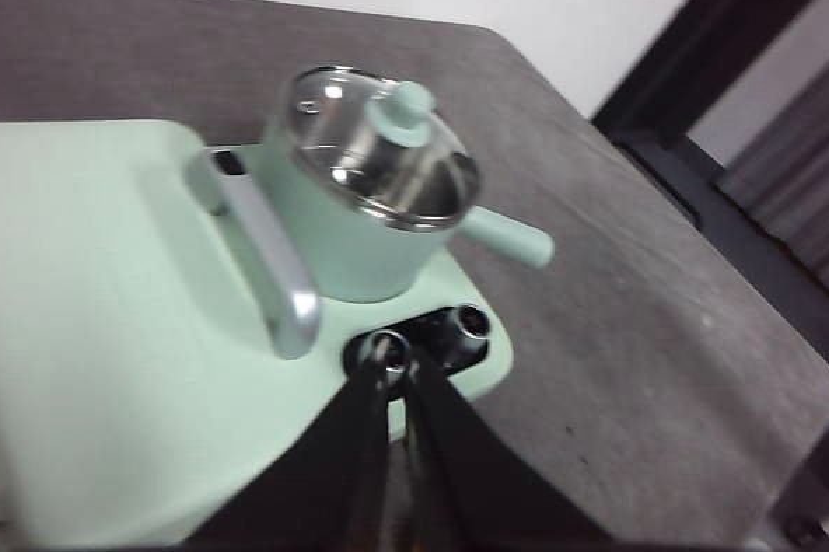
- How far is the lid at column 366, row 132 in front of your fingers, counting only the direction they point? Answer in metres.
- 0.312 metres.
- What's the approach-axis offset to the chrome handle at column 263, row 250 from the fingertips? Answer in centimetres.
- 21.8 centimetres.
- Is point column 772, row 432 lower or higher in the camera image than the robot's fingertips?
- Lower.
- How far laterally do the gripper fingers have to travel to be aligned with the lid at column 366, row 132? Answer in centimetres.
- Left by 2.2 centimetres.
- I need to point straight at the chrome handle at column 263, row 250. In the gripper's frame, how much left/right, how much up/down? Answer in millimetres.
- Left by 75 millimetres, down by 70 millimetres.
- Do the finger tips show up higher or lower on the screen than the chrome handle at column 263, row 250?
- Lower.
